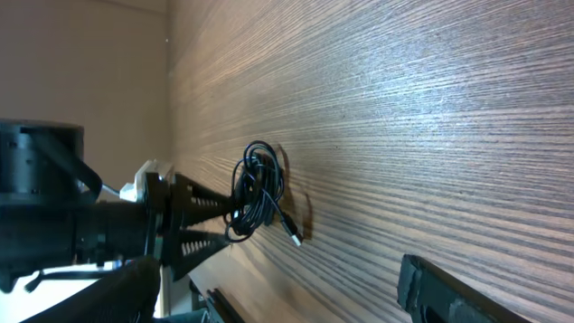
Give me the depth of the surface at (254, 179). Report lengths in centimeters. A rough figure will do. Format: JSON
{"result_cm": 32}
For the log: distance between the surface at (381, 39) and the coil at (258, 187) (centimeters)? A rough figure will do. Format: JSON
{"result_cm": 19}
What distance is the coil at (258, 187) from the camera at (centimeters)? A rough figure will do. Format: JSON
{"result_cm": 32}
